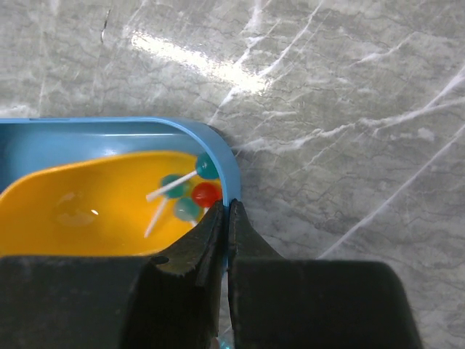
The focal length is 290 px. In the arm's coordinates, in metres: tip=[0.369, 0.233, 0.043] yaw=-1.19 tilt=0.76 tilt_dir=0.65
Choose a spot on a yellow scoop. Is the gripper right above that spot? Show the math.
Yellow scoop: at (88, 207)
Where the gripper would land: (241, 196)
Gap right in the picture ≈ -0.092 m
Gap up in the picture ≈ -0.007 m
Picture right, in the arm's axes = (cos(yaw), sin(yaw)) = (cos(-1.19), sin(-1.19)) = (0.372, -0.928)
Picture up, in the arm's axes = (-sin(yaw), cos(yaw)) = (0.928, 0.372)
Move = gap right · picture right + gap up · picture up = -0.092 · (0.372, -0.928) + (-0.007) · (0.928, 0.372) = (-0.041, 0.083) m
New position = tip + move = (0.369, 0.233) + (-0.041, 0.083) = (0.328, 0.316) m
Length of the move = √((-0.041)² + 0.083²) = 0.093 m
Lined up (within 0.02 m)? 0.093 ≥ 0.02, so no
